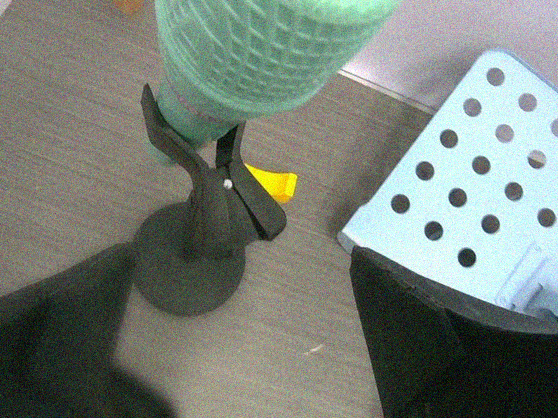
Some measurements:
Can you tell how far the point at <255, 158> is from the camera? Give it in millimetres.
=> 416 mm.
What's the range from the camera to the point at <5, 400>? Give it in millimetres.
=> 68 mm.
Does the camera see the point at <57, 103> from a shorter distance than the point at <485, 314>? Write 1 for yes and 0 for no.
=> 0
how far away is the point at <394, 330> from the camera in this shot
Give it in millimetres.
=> 109 mm.
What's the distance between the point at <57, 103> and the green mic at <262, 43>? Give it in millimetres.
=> 372 mm.
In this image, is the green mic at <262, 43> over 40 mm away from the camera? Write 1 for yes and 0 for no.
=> 1
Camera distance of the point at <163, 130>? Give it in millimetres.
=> 150 mm.
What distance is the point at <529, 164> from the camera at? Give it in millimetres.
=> 409 mm.
